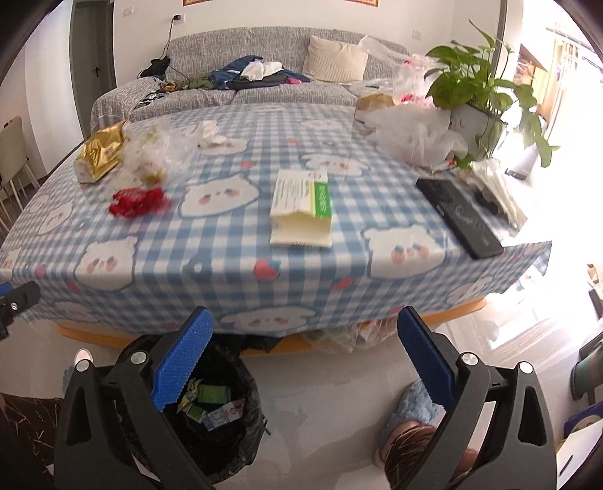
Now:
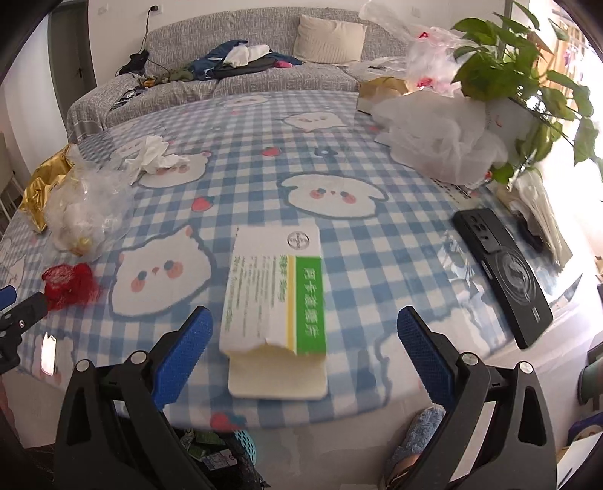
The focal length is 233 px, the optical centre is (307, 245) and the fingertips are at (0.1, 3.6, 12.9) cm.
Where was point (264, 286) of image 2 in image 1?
[296, 191]
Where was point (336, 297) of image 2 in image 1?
[336, 208]
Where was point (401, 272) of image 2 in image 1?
[377, 202]
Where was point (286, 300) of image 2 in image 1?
[308, 196]
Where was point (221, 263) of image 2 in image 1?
[265, 190]
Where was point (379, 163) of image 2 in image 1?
[367, 151]
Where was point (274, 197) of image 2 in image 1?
[297, 163]
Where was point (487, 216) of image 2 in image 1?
[444, 183]
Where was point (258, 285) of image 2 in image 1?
[293, 191]
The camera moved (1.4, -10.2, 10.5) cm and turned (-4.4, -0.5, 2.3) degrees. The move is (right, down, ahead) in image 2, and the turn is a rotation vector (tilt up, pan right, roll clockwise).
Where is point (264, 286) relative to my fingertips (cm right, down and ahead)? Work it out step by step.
In image 1: (296, 191)
Lens distortion: small
With the camera's turn undone = (296, 191) rotated by (4.4, 0.5, -2.3) degrees = (295, 172)
Disparity in y = 172 - 286 = -114 px
Pixels from centre = 172 - 245 = -73 px
Depth = (focal length * move down - pixels from centre * move ahead) / disparity = (233 * (-10.2) - (-73) * 10.5) / (-114) = (-2376.6 - (-766.5)) / (-114) = -1610.1 / (-114) = 14.1 cm
Right of the camera = (x - centre x) * depth / focal length = (264 - 307) * 14.1 / 233 = -2.6 cm
Down from the camera = (y - centre y) * depth / focal length = (286 - 245) * 14.1 / 233 = 2.5 cm
Offset = (right, down, depth) - fingertips = (-2.6, 2.5, 14.1) - (0.1, 3.6, 12.9) = (-2.7, -1.1, 1.2) cm
Between the fingers? maybe
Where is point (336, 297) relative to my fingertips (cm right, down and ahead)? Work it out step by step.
In image 1: (336, 208)
Lens distortion: small
With the camera's turn undone = (336, 208) rotated by (4.4, 0.5, -2.3) degrees = (337, 188)
Disparity in y = 188 - 297 = -109 px
Pixels from centre = 188 - 245 = -57 px
Depth = (focal length * move down - pixels from centre * move ahead) / disparity = (233 * (-10.2) - (-57) * 10.5) / (-109) = (-2376.6 - (-598.5)) / (-109) = -1778.1 / (-109) = 16.3 cm
Right of the camera: about 2.1 cm
Down from the camera: about 3.8 cm
Offset = (right, down, depth) - fingertips = (2.1, 3.8, 16.3) - (0.1, 3.6, 12.9) = (2.0, 0.2, 3.4) cm
Between the fingers? no
